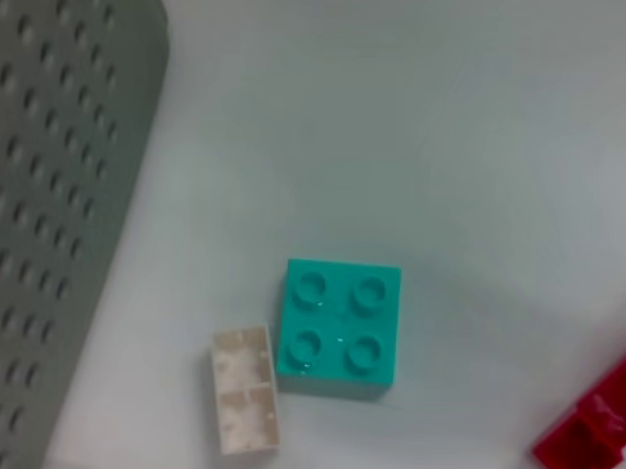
Input: Is a dark red long block visible?
Output: yes
Input: What is the depth value of the turquoise four-stud plastic block? Not visible? Then just say "skip".
Output: roughly 20.8 cm
Input: What's the depth to the spot at (465, 239)?
Output: roughly 22.0 cm
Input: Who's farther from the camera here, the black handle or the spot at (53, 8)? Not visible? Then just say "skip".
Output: skip
